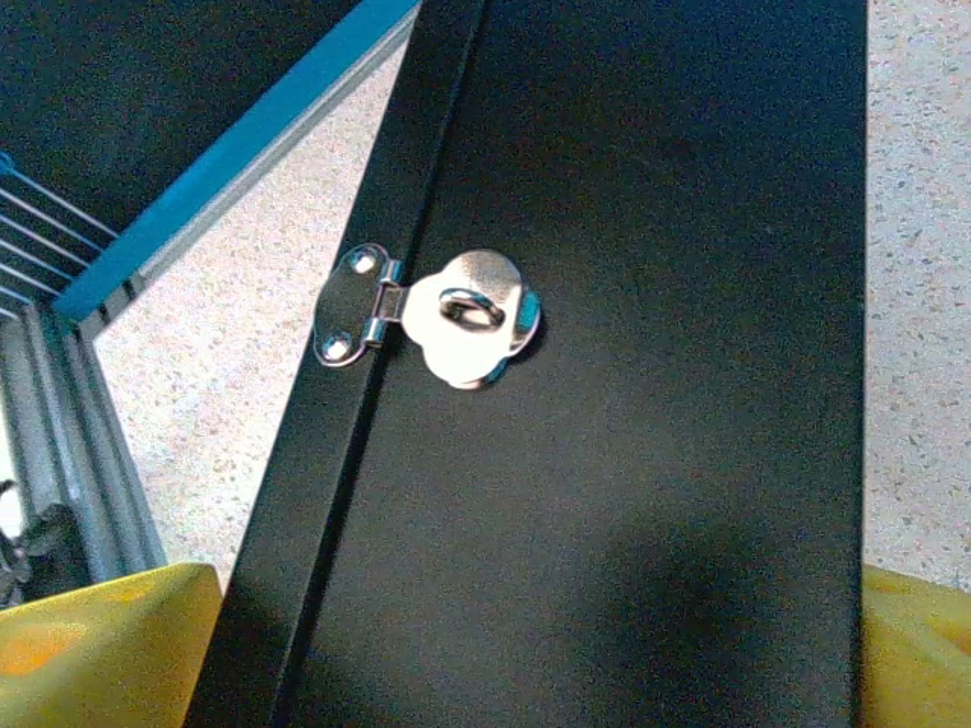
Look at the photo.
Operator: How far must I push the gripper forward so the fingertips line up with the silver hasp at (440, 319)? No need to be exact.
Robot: Looks like 2 centimeters.
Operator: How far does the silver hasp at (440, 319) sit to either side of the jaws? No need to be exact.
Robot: About 1 centimeter to the left, I think.
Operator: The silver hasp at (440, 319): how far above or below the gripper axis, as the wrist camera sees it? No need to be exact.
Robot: It's 4 centimeters up.
